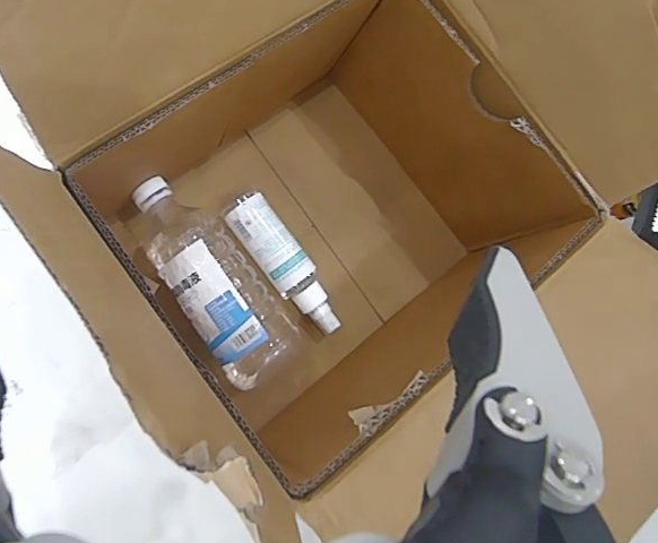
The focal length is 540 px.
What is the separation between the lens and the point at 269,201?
0.499 metres

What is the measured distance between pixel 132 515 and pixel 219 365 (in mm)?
135

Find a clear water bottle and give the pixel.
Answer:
(206, 290)

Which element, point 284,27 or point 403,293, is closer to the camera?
point 284,27

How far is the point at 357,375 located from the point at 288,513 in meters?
0.167

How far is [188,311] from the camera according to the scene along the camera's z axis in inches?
15.88

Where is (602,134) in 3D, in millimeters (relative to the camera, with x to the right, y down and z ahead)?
(187, -96, 408)

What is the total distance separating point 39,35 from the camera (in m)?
0.233

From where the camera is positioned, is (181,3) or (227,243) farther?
(227,243)

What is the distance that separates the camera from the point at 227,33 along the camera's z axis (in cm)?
32.0

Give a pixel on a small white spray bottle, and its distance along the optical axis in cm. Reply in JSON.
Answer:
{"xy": [277, 260], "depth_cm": 46.0}

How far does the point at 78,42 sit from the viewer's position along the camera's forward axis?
25.0 centimetres

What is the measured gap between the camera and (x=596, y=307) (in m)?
0.382

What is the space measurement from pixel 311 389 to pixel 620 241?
0.828ft

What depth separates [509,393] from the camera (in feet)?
0.331

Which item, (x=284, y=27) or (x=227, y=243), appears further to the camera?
(x=227, y=243)

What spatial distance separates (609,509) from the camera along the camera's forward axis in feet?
1.025

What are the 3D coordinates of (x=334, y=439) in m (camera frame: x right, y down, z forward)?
(0.002, 0.103, 0.349)

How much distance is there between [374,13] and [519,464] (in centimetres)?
42.7
